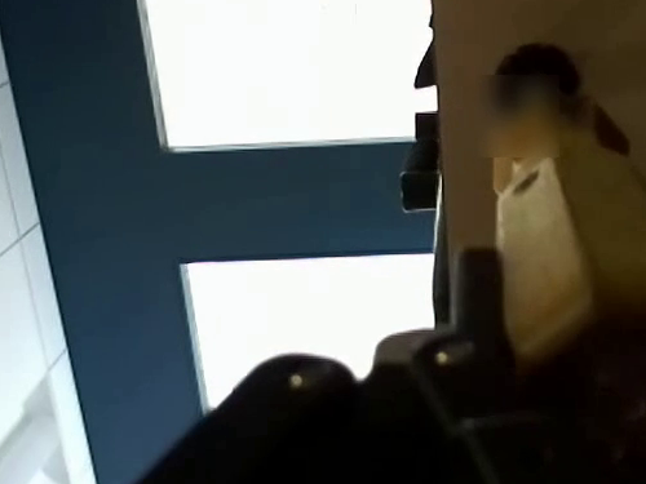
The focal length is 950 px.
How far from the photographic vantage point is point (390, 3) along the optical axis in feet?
12.027

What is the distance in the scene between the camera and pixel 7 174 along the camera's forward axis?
12.982 ft

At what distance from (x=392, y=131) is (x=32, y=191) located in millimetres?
1548

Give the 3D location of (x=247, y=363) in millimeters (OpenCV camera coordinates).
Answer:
(-343, 563, 4503)

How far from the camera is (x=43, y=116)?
13.313 feet

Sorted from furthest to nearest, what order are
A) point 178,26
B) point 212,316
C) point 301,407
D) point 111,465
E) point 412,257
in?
point 111,465
point 212,316
point 412,257
point 178,26
point 301,407

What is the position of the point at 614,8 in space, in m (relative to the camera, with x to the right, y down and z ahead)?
(0.096, -0.077, 0.303)

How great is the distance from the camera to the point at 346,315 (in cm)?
433.2

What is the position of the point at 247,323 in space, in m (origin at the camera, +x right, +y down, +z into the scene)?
(-0.336, 0.369, 4.403)

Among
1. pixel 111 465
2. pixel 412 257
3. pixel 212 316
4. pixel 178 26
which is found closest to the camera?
pixel 178 26

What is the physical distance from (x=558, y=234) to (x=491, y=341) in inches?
0.91

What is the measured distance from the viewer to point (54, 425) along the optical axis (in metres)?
4.347

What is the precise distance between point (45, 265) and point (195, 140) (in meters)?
0.899

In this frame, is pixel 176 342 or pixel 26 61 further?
pixel 176 342

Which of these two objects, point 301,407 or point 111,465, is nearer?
point 301,407

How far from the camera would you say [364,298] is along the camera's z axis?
4.281 metres

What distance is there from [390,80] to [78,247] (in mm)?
1575

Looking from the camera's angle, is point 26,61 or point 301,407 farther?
point 26,61

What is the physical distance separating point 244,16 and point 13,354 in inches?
64.75

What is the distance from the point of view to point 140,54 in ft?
12.760

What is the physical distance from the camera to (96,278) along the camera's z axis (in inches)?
170.91

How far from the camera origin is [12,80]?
157.71 inches

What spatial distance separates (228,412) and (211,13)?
380.2 cm
